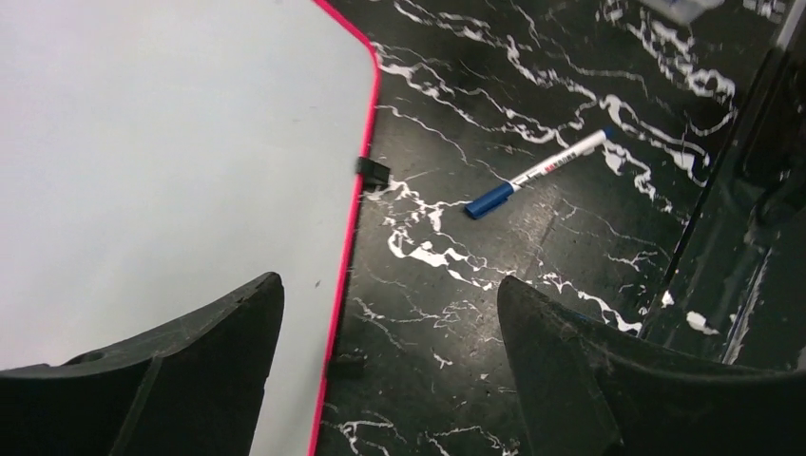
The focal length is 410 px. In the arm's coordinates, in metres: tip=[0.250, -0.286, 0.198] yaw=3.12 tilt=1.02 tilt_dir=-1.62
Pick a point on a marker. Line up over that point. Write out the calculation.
Marker: at (493, 199)
Where the gripper would land: (383, 286)
Gap right in the image ≈ 0.089 m
Gap up in the image ≈ 0.069 m
Image right, in the arm's axes = (cos(yaw), sin(yaw)) = (cos(3.12), sin(3.12)) = (-1.000, 0.022)
Image up, in the arm's axes = (-sin(yaw), cos(yaw)) = (-0.022, -1.000)
Move = gap right × image right + gap up × image up = 0.089 × (-1.000, 0.022) + 0.069 × (-0.022, -1.000) = (-0.091, -0.067) m
Goal = tip + move = (0.250, -0.286) + (-0.091, -0.067) = (0.159, -0.353) m
Length of the move = √((-0.091)² + (-0.067)²) = 0.113 m
Lined up before the move (within 0.02 m)? 0.113 ≥ 0.02, so no
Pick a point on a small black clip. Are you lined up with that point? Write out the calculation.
Small black clip: at (371, 168)
Where the gripper would land: (383, 286)
Gap right in the image ≈ -0.010 m
Gap up in the image ≈ 0.088 m
Image right, in the arm's axes = (cos(yaw), sin(yaw)) = (cos(3.12), sin(3.12)) = (-1.000, 0.022)
Image up, in the arm's axes = (-sin(yaw), cos(yaw)) = (-0.022, -1.000)
Move = gap right × image right + gap up × image up = -0.010 × (-1.000, 0.022) + 0.088 × (-0.022, -1.000) = (0.008, -0.088) m
Goal = tip + move = (0.250, -0.286) + (0.008, -0.088) = (0.258, -0.374) m
Length of the move = √(0.008² + (-0.088)²) = 0.088 m
Lined up (within 0.02 m)? 0.088 ≥ 0.02, so no
